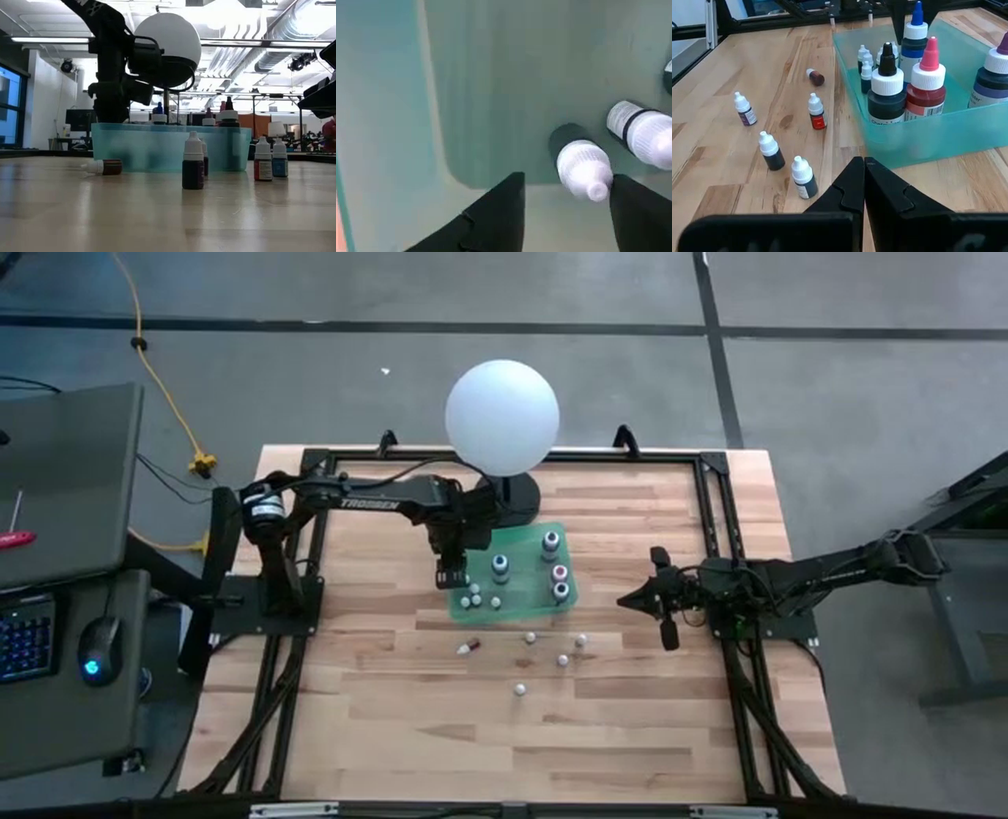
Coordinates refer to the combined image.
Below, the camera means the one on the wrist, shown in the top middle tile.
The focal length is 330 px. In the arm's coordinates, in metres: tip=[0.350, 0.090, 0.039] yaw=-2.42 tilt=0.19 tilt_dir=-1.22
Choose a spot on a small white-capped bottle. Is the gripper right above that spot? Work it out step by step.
Small white-capped bottle: at (583, 160)
Where the gripper would land: (575, 191)
Offset right in the image ≈ 0.003 m
Offset up in the image ≈ 0.011 m
Image right, in the arm's axes = (cos(yaw), sin(yaw)) = (cos(-2.42), sin(-2.42)) = (-0.751, -0.661)
Image up, in the arm's axes = (-sin(yaw), cos(yaw)) = (0.661, -0.751)
Move = offset right × image right + offset up × image up = 0.003 × (-0.751, -0.661) + 0.011 × (0.661, -0.751) = (0.005, -0.010) m
Goal = tip + move = (0.350, 0.090) + (0.005, -0.010) = (0.355, 0.080) m
Length of the move = √(0.005² + (-0.010)²) = 0.011 m
Lined up (within 0.02 m)? 0.011 < 0.02, so yes
